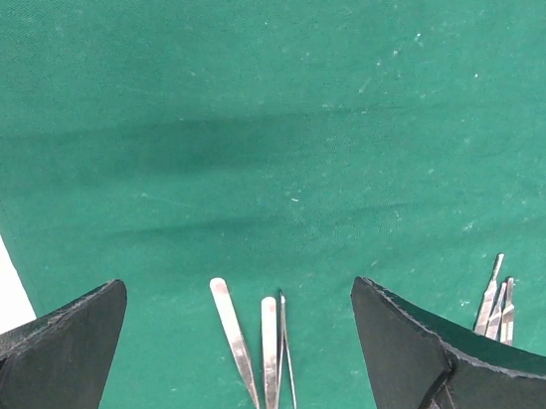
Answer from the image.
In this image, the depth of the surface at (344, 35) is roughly 19.1 centimetres.
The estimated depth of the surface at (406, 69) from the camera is 20.4 centimetres.
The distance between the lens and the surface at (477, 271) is 27.4 centimetres.
